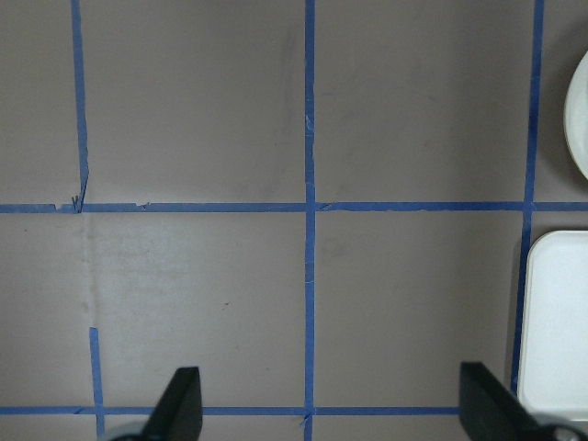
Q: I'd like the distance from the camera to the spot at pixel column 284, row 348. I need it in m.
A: 0.487
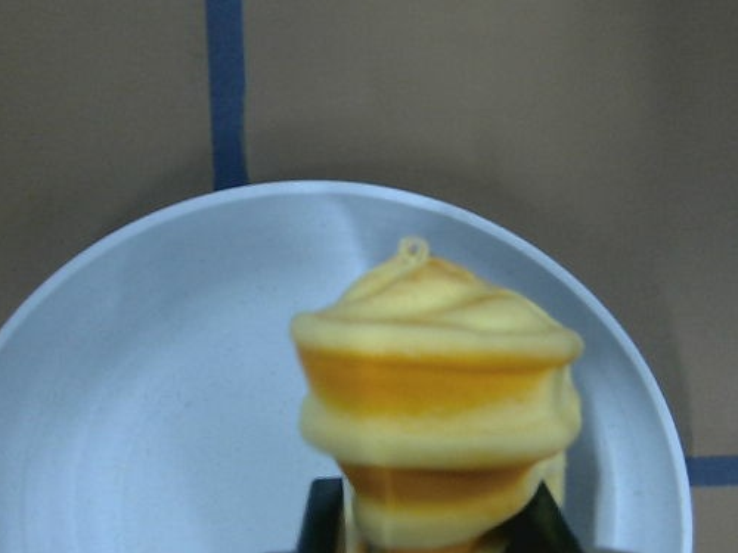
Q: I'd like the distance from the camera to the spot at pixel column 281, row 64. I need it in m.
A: 0.186
